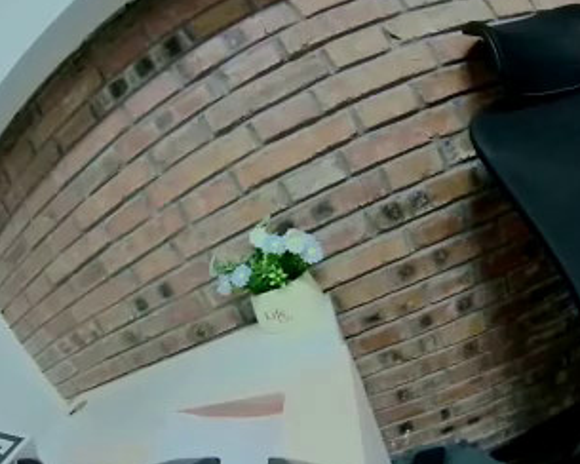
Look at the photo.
* **nearer the camera, the spot at <482, 189> or the spot at <71, 402>:** the spot at <482, 189>
* **the spot at <404, 257> depth from viewpoint:** 55 centimeters
* **range to the spot at <383, 166>:** 53 centimeters
* **estimated depth of the spot at <362, 92>:** 51 centimeters
* **the spot at <31, 240> depth (from camera):** 57 centimeters
